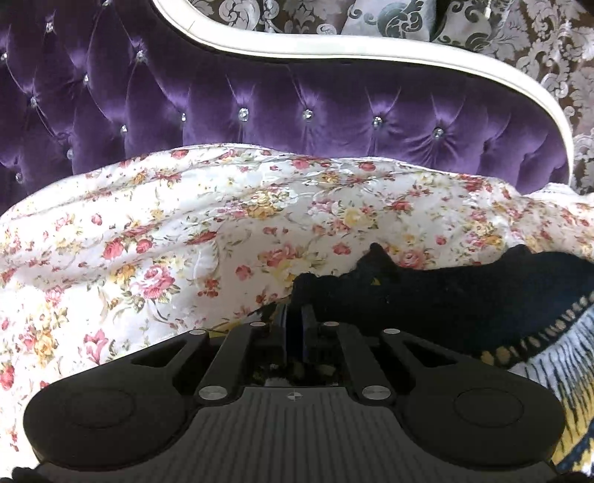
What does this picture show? A black gripper is held over a bed with floral bedding, a dark patterned piece of fabric and a purple tufted headboard.
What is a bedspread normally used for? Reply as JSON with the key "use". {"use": "covering a bed"}
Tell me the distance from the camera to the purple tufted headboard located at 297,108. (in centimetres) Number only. 34.4
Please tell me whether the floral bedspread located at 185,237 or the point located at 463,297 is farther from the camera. floral bedspread
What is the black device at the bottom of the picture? A two-fingered gripper
